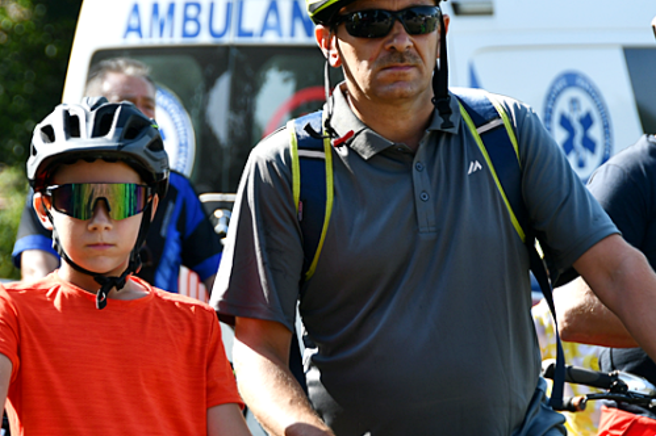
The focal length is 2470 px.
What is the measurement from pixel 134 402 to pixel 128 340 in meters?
0.18

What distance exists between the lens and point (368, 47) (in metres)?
5.56

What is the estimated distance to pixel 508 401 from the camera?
17.7 feet

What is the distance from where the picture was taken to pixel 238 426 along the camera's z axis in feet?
17.7

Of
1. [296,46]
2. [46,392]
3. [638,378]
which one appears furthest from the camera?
[296,46]

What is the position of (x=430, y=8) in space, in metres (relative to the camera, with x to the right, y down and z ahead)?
(0.23, -0.48, 5.59)

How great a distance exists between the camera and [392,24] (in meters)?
5.51

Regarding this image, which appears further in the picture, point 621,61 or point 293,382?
point 621,61

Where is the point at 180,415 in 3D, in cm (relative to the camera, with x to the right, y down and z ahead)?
(-32, 43, 533)

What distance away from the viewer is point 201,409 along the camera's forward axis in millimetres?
5432

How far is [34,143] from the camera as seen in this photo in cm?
577

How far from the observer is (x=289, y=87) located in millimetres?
11913

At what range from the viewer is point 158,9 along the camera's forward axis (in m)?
12.0

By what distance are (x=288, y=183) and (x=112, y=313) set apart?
49 centimetres

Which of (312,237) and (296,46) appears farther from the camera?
(296,46)

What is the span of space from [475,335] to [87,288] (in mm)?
892

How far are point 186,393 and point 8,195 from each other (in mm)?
45214

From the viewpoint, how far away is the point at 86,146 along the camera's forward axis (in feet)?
18.1

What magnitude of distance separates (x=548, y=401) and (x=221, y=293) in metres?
0.87

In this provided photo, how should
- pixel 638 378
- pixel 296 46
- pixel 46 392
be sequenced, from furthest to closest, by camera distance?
pixel 296 46, pixel 638 378, pixel 46 392

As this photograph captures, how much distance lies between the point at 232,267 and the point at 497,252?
2.01 ft

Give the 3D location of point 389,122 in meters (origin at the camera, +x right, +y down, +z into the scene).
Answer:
(0.14, -0.22, 5.62)
